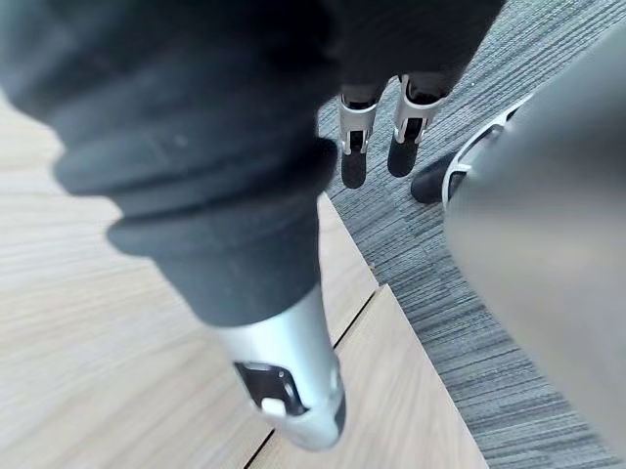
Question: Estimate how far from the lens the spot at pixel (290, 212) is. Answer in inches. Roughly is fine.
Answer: 2 in

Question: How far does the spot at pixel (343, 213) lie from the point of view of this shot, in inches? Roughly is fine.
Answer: 25 in

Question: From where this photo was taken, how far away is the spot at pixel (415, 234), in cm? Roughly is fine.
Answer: 59 cm

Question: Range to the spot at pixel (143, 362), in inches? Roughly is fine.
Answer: 7 in

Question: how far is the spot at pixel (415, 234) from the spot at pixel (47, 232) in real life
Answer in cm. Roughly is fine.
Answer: 56 cm

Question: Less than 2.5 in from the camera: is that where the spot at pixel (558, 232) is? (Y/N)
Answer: N

